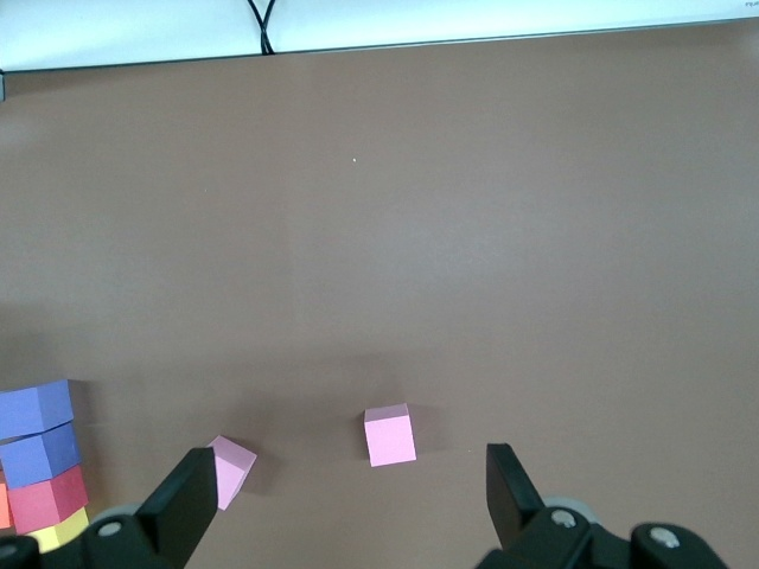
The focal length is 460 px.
Operator: If this photo were printed on thin paper and viewed from the front, which side would the red block at (40, 504) be on, right or left?
Robot: Left
Operator: If detections are sorted by top-left-origin y in descending order, which comes first, the yellow block at (53, 536) or the purple block at (386, 423)?
Robot: The yellow block
